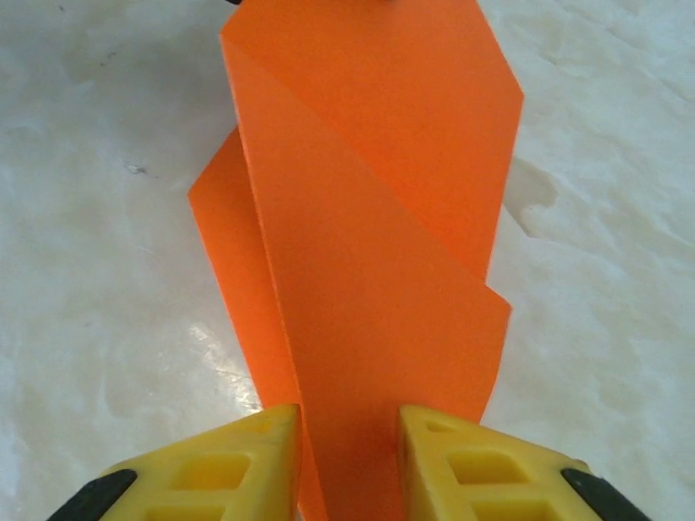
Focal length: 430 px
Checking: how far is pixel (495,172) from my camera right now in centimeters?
The z-distance from the camera to pixel (495,172) is 14.6 cm.
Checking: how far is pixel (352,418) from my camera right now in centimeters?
The z-distance from the camera to pixel (352,418) is 8.6 cm.
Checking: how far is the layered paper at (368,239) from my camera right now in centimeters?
The z-distance from the camera to the layered paper at (368,239) is 9.3 cm.
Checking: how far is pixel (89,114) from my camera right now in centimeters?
The z-distance from the camera to pixel (89,114) is 15.0 cm.
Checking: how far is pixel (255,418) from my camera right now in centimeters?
The z-distance from the camera to pixel (255,418) is 8.3 cm.
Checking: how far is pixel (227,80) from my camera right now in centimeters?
The z-distance from the camera to pixel (227,80) is 16.3 cm.
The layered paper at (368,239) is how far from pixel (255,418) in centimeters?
In the real scene, pixel (255,418) and the layered paper at (368,239) are separated by 4.3 cm, point to point.
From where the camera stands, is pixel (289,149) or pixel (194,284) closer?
Of pixel (289,149) and pixel (194,284), the camera is closer to pixel (289,149).
